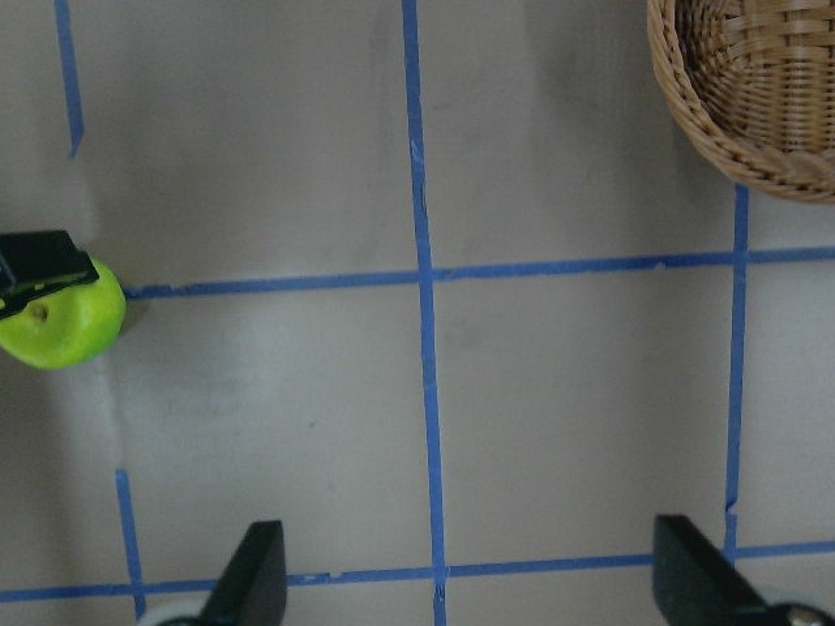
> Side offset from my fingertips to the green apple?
Left by 237 mm
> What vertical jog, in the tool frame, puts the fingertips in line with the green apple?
Up by 29 mm
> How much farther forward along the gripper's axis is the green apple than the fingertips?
231 mm
